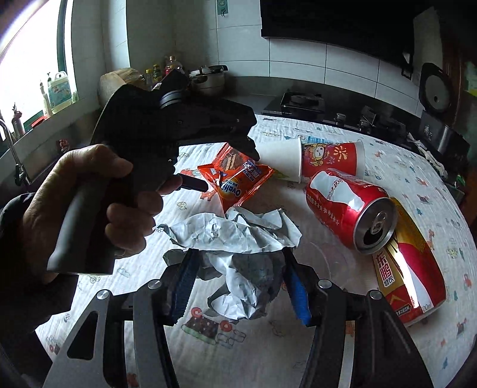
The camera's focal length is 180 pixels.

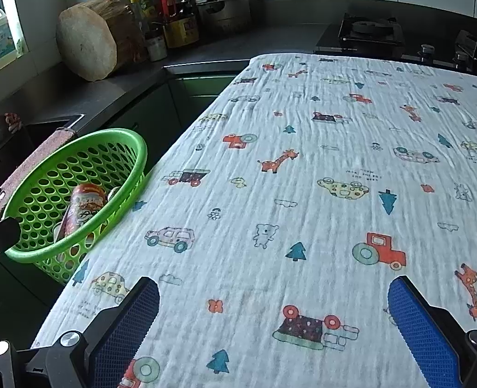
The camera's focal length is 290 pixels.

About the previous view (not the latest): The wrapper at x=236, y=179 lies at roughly 232 mm from the camera.
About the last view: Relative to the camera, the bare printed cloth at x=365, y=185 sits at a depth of 265 mm.
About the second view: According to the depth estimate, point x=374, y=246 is 213 mm from the camera.
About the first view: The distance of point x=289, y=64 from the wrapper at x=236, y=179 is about 1001 mm.
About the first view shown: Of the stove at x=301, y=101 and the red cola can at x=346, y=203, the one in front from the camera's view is the red cola can.
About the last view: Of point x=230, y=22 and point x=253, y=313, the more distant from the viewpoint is point x=230, y=22.
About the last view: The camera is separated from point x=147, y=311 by 101 mm.
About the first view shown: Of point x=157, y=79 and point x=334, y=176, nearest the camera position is point x=334, y=176.
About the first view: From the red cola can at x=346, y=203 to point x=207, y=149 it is 321 mm.
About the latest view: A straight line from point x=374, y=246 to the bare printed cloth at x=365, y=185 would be 75 mm long.
